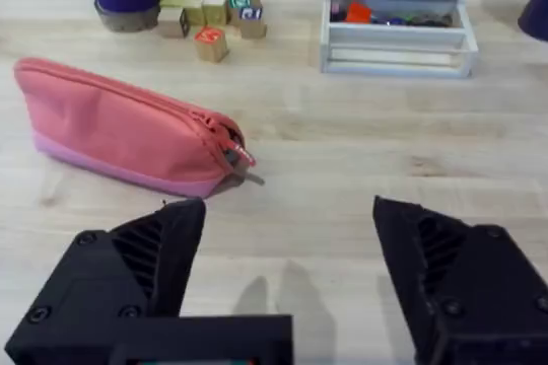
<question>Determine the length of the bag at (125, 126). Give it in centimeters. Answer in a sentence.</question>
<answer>Judging from the image, the bag at (125, 126) is about 22.1 cm long.</answer>
